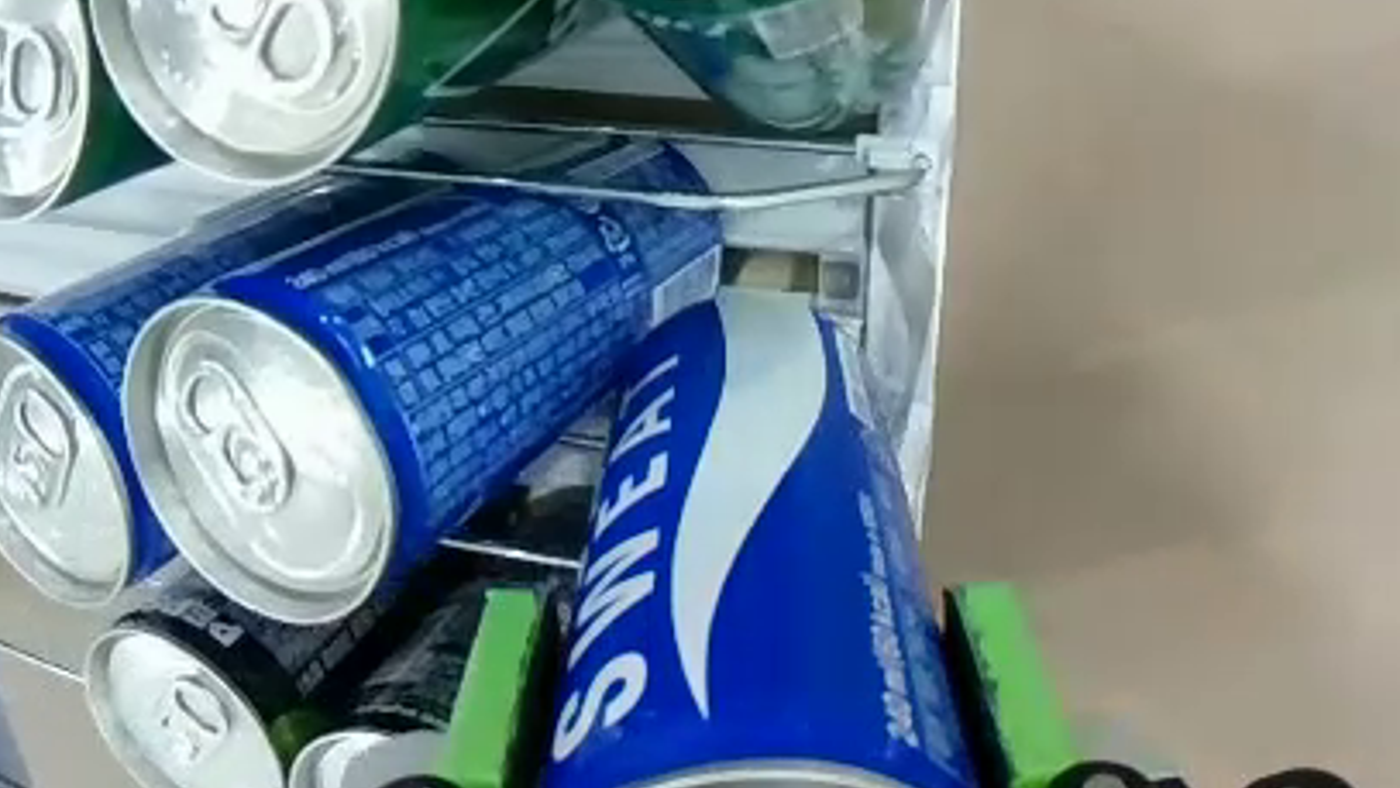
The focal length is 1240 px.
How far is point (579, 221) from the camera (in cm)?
22.0
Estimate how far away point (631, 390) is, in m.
0.209
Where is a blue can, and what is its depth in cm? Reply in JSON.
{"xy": [744, 627], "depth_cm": 12.3}
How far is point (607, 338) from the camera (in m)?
0.217
